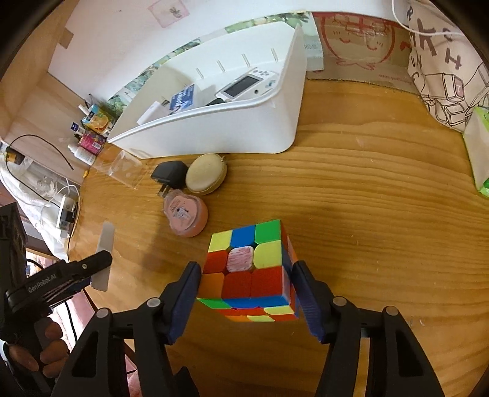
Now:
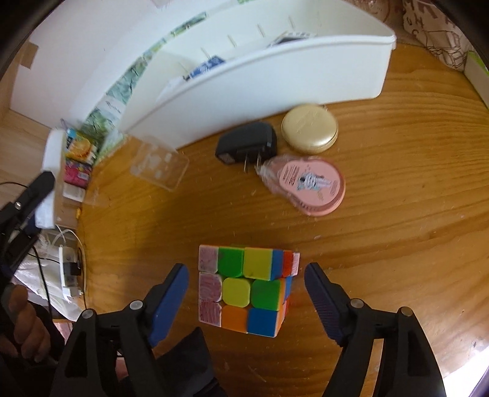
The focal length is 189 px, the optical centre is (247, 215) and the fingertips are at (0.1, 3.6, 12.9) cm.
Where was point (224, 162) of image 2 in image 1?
[157, 182]
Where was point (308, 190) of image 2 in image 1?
[177, 218]
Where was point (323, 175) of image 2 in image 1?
[188, 210]
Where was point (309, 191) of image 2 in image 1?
[177, 219]
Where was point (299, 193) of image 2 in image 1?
[173, 218]
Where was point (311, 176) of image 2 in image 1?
[183, 209]
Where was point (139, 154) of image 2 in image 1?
[118, 159]
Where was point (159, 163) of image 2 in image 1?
[130, 167]
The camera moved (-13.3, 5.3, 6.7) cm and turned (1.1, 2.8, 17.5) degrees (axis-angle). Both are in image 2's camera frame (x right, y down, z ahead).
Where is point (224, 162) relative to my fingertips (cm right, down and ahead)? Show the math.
In image 1: (157, 182)
Lens distortion: too large to triangulate
Depth ≈ 19.0 cm
Right of the camera ≈ -2.4 cm
Down from the camera ≈ -5.5 cm
Offset = (right, down, depth) − fingertips = (-2.4, -5.5, 19.0) − (0.1, 3.6, 12.9) = (-2.5, -9.1, 6.1) cm
If I closed now, would that point be between the fingertips? no
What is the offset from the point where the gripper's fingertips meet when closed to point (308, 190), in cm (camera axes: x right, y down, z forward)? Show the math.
In image 1: (177, 218)
Lens distortion: small
Without the rotation = (177, 218) rotated by (-1.1, -2.8, -17.5) degrees = (171, 244)
Disparity in x = 171 − 308 = -137 px
Pixels from centre = 171 − 247 = -76 px
Depth = (focal length × move right − pixels from centre × move ahead) / disparity = (189 × (-13.3) − (-76) × 6.7) / (-137) = (-2513.7 − (-509.2)) / (-137) = -2004.5 / (-137) = 14.6 cm
Right of the camera ≈ 4.9 cm
Down from the camera ≈ -2.0 cm
Offset = (right, down, depth) − fingertips = (4.9, -2.0, 14.6) − (0.1, 3.6, 12.9) = (4.8, -5.6, 1.7) cm
If I closed now, would that point be between the fingertips? no
